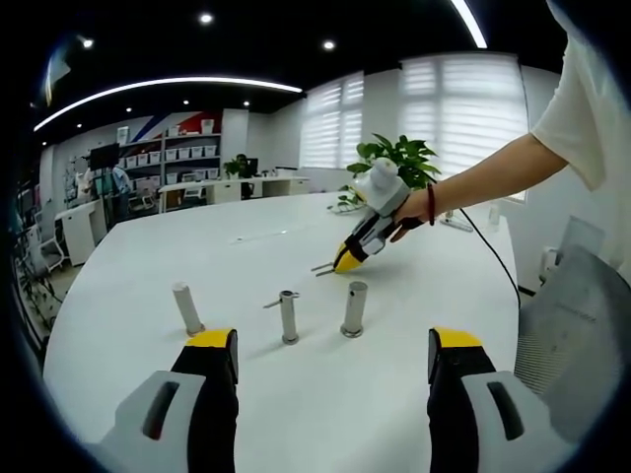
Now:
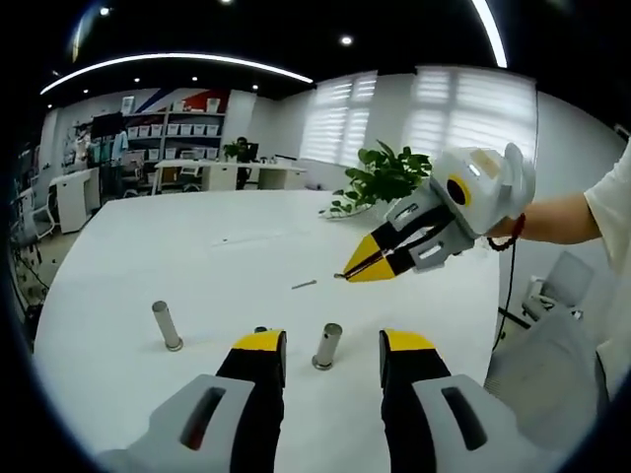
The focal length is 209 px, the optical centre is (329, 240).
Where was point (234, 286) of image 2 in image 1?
[252, 274]
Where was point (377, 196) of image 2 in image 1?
hidden
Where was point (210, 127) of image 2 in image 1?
[208, 148]
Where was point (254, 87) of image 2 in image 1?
[246, 103]
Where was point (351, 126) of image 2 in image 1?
[346, 129]
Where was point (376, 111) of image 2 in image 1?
[368, 111]
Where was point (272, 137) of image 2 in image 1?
[270, 150]
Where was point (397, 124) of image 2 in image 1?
[391, 120]
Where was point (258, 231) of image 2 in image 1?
[270, 229]
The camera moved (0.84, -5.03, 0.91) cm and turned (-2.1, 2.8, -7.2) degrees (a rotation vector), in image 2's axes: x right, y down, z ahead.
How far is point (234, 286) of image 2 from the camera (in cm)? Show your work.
Match in image 1: (252, 274)
Lens distortion: too large to triangulate
Depth by eye ≈ 32.3 cm
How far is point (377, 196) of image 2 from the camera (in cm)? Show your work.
Match in image 1: hidden, so can't triangulate
Depth by eye ≈ 80.6 cm
